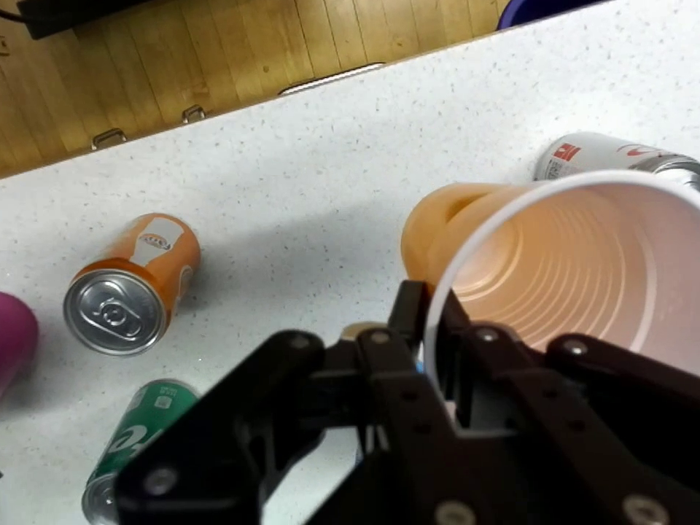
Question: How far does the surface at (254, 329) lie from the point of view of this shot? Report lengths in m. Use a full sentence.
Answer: Along the camera's viewing axis, the surface at (254, 329) is 0.418 metres out.

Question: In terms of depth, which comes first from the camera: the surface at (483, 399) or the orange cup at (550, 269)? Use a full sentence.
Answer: Of the surface at (483, 399) and the orange cup at (550, 269), nearest the camera position is the surface at (483, 399).

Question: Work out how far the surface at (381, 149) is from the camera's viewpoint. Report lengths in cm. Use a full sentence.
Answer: Looking through the camera, the surface at (381, 149) is about 37.8 centimetres away.

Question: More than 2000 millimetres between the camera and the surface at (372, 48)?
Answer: No

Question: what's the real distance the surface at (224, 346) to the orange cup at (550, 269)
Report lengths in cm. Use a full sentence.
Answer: The 3D distance between the surface at (224, 346) and the orange cup at (550, 269) comes to 26.8 centimetres.

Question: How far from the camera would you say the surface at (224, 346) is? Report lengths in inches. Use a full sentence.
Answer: In this image, the depth of the surface at (224, 346) is roughly 16.6 inches.

